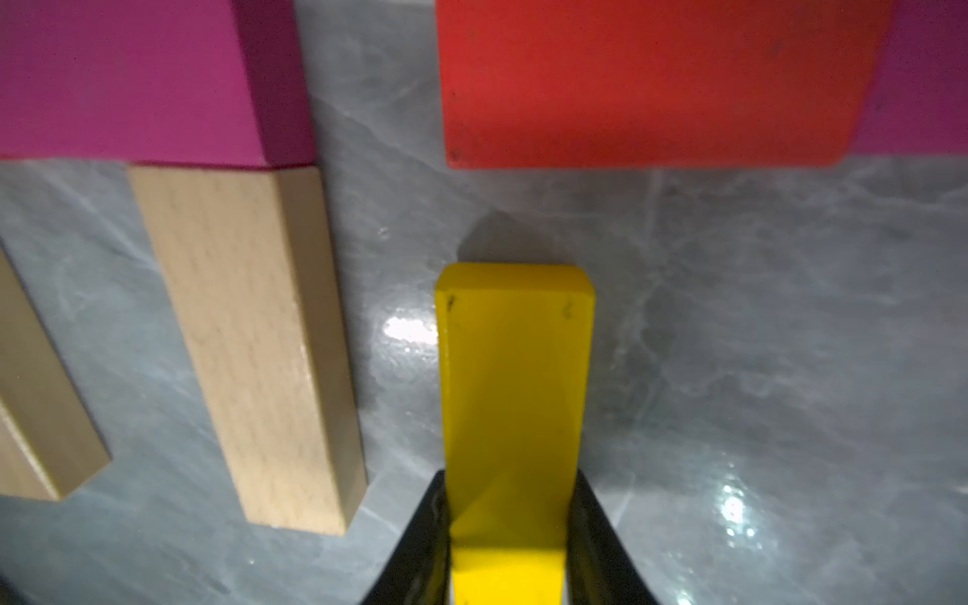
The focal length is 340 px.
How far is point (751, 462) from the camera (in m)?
0.089
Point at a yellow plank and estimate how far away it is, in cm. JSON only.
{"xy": [237, 225], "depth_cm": 6.5}
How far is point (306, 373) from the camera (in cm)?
7.7
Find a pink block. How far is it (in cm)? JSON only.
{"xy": [136, 80], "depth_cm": 5.8}
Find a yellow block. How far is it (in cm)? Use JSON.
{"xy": [512, 565], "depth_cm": 8.5}
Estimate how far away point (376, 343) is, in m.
0.087
